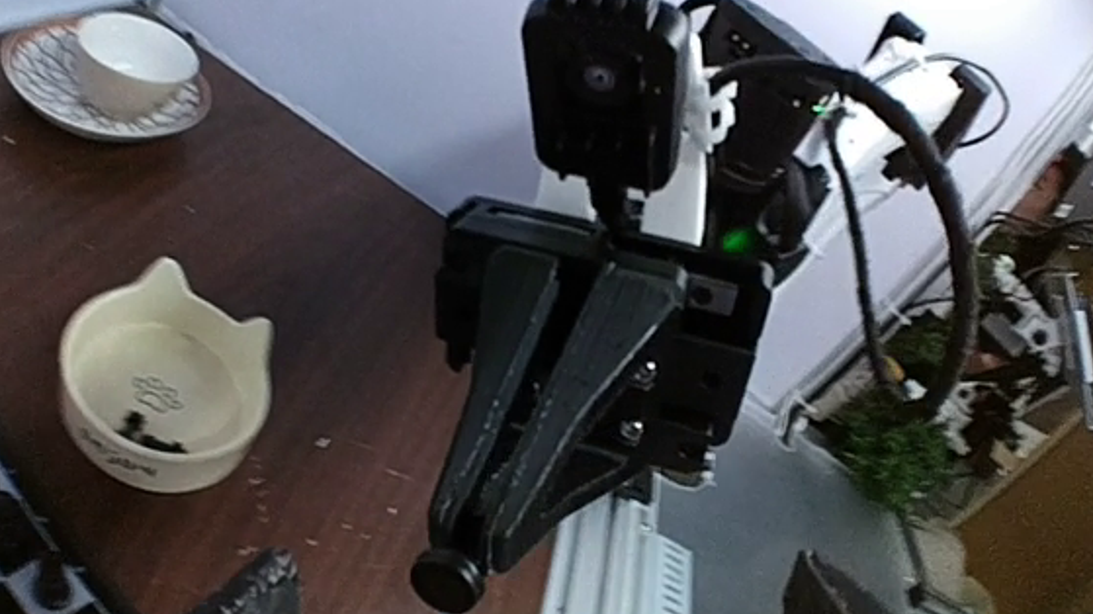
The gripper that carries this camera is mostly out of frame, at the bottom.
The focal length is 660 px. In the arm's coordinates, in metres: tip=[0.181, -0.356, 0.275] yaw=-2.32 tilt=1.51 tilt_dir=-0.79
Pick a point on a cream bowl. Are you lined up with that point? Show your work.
Cream bowl: pixel (157, 390)
Where the gripper would land if it went straight down: below the image
Error right in the image ≈ -0.119 m
Error up in the image ≈ 0.205 m
Image right, in the arm's axes = (cos(yaw), sin(yaw)) = (cos(-2.32), sin(-2.32)) = (-0.681, -0.732)
Image up, in the arm's axes = (-sin(yaw), cos(yaw)) = (0.732, -0.681)
Move = error right · image right + error up · image up = -0.119 · (-0.681, -0.732) + 0.205 · (0.732, -0.681) = (0.231, -0.052) m
New position = tip + move = (0.181, -0.356) + (0.231, -0.052) = (0.412, -0.408) m
Distance to move = √(0.231² + (-0.052)²) = 0.237 m
Lined up (within 0.02 m)? 0.237 ≥ 0.02, so no
